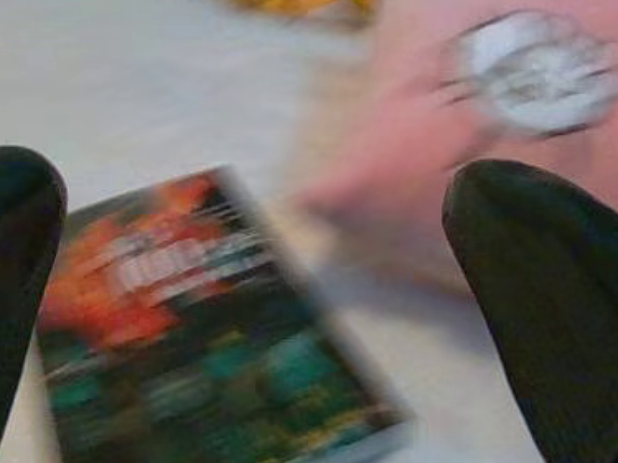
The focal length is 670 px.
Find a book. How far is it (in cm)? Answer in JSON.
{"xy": [205, 391], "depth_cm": 28.8}
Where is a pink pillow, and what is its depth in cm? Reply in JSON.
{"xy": [559, 45], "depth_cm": 32.3}
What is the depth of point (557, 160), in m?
0.285
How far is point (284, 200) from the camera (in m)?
0.426
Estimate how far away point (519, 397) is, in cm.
8.7
